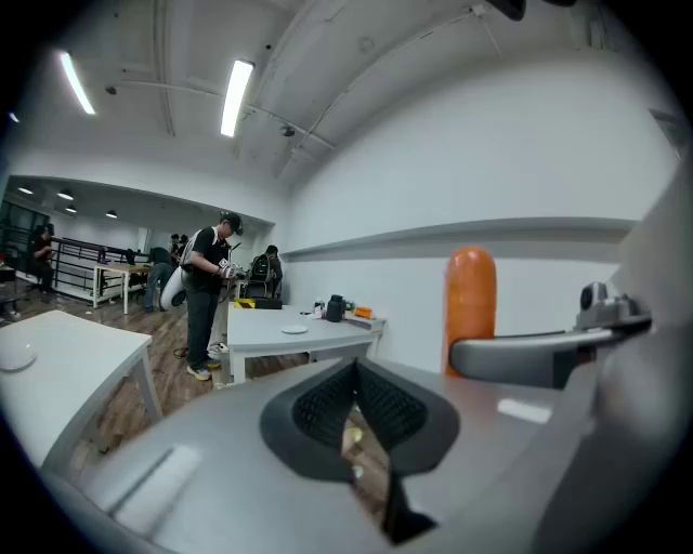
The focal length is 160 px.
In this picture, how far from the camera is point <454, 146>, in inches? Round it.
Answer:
Roughly 31 in from the viewpoint.
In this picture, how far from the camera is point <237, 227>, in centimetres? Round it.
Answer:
About 135 cm.
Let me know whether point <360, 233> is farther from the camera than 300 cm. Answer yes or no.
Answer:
No.
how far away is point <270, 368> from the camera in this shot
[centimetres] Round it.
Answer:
The depth is 158 cm.
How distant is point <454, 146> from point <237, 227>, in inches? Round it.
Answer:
It's about 74 in.
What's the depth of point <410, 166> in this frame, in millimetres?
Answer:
1043 mm or so.
